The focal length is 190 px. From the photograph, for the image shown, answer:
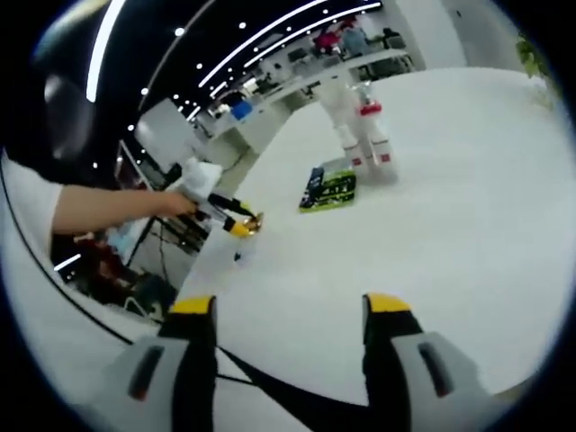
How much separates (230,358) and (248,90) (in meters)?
5.585

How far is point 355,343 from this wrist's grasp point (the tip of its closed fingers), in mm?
115

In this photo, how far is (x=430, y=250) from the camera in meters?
0.182

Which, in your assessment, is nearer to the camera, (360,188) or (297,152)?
(360,188)

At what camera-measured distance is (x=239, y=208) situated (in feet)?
1.438

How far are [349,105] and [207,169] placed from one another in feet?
0.896

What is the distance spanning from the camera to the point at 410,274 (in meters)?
0.182

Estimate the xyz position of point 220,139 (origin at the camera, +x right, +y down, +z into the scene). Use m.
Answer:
(-1.372, -1.481, 3.363)

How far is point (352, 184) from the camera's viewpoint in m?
0.337

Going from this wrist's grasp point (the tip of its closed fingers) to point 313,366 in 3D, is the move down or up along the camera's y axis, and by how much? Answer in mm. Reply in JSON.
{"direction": "down", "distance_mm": 126}

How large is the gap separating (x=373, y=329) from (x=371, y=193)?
272mm

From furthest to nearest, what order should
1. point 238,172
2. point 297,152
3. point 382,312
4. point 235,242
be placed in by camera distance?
1. point 238,172
2. point 297,152
3. point 235,242
4. point 382,312

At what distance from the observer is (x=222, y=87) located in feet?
13.772

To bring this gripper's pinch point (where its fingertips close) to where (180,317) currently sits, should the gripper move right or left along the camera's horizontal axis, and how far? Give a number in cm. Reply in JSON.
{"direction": "left", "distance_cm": 6.9}

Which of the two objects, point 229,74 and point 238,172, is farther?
point 229,74

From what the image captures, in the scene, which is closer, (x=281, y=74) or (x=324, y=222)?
(x=324, y=222)

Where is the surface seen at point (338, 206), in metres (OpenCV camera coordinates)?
(0.087, -0.012, 0.323)

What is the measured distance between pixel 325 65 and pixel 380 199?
408.2 cm

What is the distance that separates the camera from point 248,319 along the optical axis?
0.264 meters

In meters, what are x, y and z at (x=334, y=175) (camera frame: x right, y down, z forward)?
(0.095, -0.079, 0.385)

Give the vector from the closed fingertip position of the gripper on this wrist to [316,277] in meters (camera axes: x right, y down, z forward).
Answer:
(0.027, 0.036, 0.129)

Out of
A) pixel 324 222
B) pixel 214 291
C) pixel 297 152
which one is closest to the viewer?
pixel 324 222

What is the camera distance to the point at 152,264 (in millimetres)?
1210

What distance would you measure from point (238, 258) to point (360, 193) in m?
0.277

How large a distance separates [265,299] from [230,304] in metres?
0.082

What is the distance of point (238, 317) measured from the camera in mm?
277

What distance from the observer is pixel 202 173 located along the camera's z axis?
312 mm
